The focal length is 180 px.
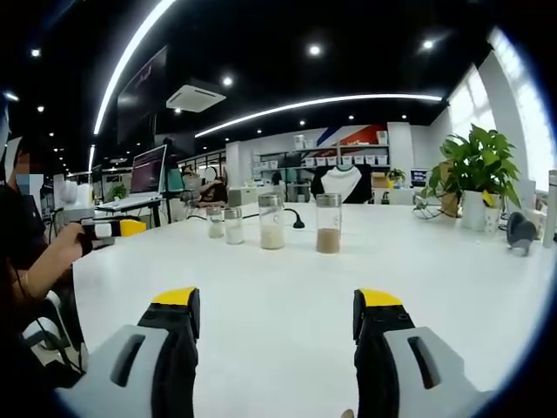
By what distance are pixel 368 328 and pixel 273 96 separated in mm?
4339

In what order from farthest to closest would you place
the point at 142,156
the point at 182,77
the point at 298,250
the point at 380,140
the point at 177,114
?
1. the point at 380,140
2. the point at 177,114
3. the point at 182,77
4. the point at 142,156
5. the point at 298,250

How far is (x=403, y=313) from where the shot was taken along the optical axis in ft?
0.212

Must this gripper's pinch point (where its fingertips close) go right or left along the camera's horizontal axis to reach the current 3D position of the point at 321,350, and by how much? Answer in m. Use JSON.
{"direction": "right", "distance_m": 0.032}

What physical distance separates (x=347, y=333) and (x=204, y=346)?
15.0 centimetres

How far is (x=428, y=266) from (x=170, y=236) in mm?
692

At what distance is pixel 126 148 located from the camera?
160.35 inches

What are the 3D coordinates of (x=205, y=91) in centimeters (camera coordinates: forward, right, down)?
(246.0, -118.1, -197.9)

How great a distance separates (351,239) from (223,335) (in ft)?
1.246

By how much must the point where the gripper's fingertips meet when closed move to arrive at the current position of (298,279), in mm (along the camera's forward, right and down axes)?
(148, 23, 57)

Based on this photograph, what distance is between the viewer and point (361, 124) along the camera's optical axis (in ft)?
14.545

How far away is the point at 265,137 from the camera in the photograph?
5.659 meters

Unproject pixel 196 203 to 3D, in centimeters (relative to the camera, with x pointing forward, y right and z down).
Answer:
(237.6, -110.5, -7.8)

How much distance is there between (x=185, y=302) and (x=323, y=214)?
1.051 ft

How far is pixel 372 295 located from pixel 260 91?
4.125 metres

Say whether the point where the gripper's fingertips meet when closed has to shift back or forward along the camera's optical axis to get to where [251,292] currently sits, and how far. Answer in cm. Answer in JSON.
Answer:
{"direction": "forward", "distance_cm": 11.9}

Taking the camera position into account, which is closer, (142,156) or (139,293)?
(139,293)

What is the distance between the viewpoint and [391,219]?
2.043ft

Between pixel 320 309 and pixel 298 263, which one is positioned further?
pixel 298 263

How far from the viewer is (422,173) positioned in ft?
7.481

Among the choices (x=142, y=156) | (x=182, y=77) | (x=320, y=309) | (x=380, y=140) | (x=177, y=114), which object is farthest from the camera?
(x=380, y=140)

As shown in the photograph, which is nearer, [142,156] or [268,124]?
[142,156]

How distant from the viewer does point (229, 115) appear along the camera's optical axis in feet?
14.174

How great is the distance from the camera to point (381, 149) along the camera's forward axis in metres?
4.127

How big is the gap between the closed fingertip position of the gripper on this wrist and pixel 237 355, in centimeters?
9.7

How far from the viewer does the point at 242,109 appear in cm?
408.3

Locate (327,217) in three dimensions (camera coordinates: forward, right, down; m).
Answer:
(0.362, 0.104, 0.017)
